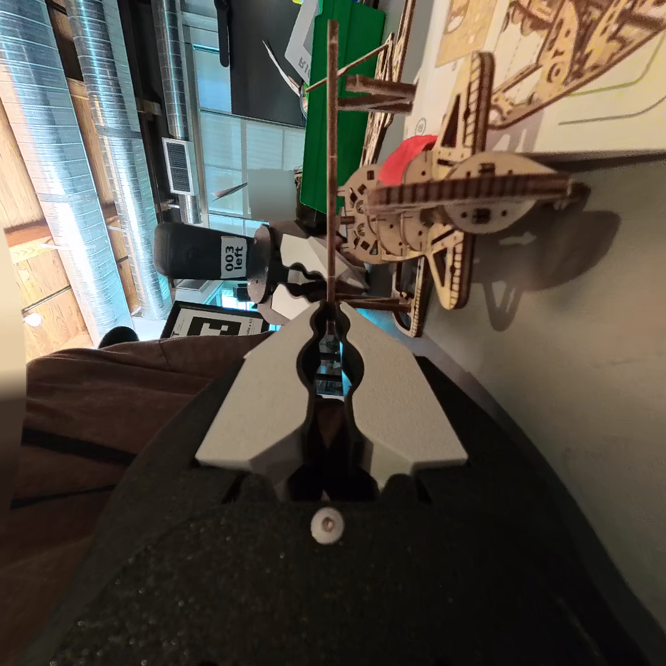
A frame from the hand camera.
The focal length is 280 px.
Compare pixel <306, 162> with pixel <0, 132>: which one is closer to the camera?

pixel <306, 162>

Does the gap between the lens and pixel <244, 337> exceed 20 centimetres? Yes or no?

yes

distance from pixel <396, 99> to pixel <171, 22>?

About 527.2 centimetres.

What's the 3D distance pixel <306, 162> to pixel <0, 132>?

~366.6 centimetres

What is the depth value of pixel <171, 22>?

About 337.2 centimetres from the camera.

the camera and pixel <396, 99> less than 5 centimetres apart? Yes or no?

no

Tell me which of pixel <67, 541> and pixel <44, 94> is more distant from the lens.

Pixel <44, 94>, I'd say.

